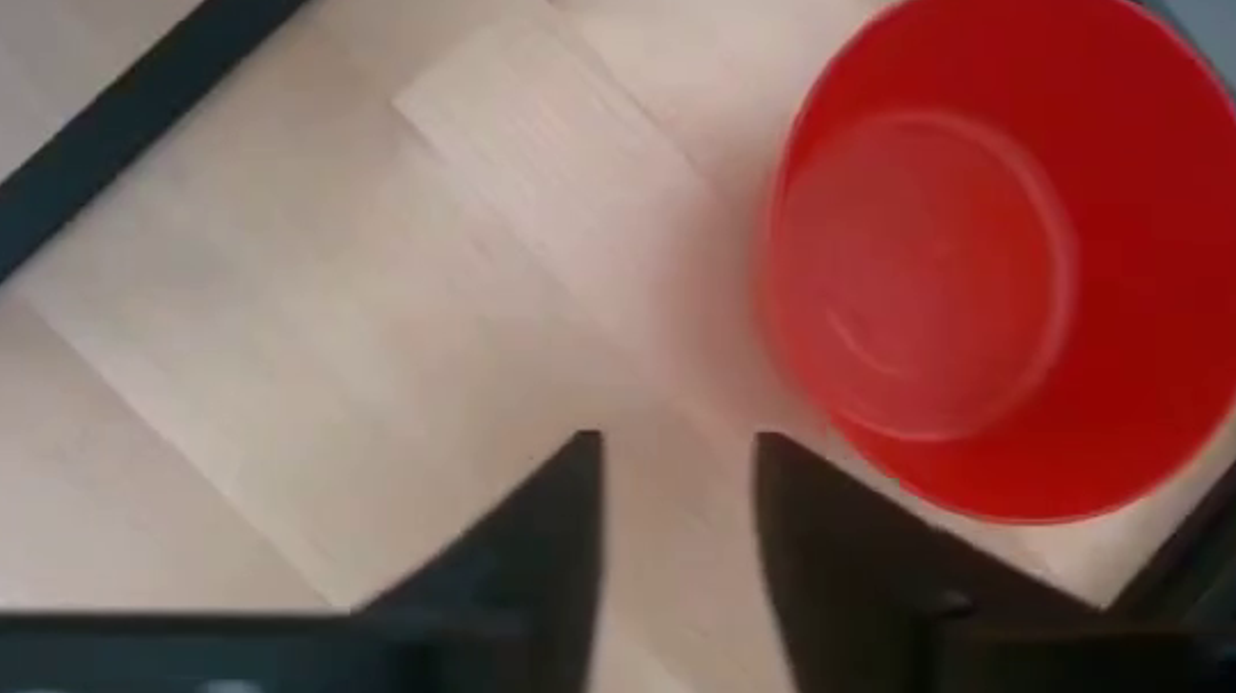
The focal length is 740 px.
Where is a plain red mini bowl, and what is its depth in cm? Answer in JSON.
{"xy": [1015, 289], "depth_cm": 20.8}
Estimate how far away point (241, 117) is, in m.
0.20
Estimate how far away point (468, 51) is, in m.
0.21
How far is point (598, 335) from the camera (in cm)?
21.4
